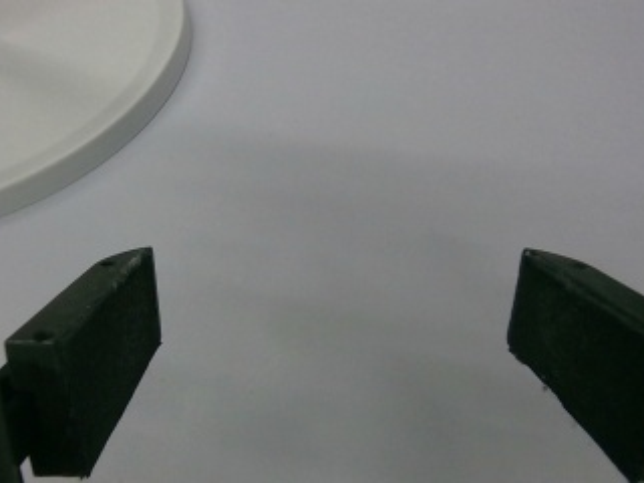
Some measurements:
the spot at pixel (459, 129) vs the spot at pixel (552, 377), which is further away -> the spot at pixel (459, 129)
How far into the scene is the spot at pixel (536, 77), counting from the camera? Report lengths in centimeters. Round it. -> roughly 19 centimetres
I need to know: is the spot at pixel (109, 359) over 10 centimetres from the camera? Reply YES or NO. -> NO
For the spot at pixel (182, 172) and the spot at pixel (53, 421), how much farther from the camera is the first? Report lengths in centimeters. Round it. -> roughly 10 centimetres
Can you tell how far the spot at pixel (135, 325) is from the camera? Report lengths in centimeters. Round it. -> roughly 8 centimetres
